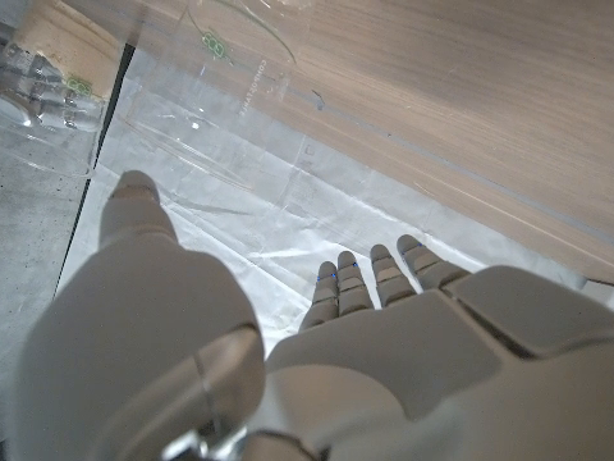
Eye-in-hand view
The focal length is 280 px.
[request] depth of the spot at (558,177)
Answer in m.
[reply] 0.242 meters
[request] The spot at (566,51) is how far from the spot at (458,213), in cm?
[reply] 49.1 centimeters
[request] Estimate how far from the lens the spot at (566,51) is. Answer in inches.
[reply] 5.2 inches
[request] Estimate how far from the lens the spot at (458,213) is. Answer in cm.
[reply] 58.4 centimeters
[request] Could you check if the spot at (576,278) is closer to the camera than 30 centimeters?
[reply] nope
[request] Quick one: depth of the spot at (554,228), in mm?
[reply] 369 millimeters
